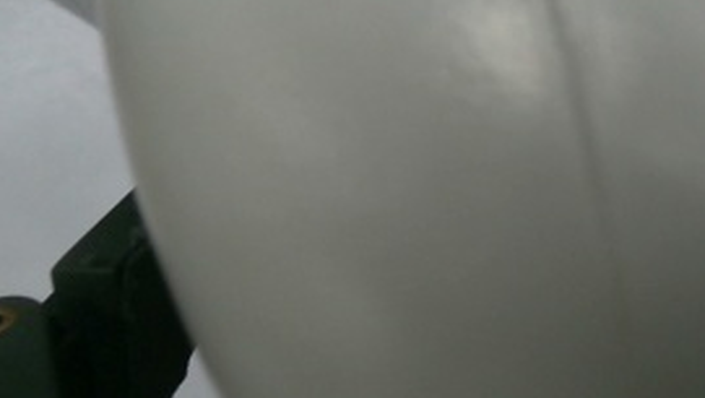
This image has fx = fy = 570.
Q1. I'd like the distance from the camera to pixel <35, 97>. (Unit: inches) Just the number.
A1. 11.6

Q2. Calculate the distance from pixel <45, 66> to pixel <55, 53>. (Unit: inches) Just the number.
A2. 0.4

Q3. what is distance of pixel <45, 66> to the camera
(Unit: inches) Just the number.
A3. 12.1

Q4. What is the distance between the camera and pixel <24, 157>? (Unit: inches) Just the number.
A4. 10.8

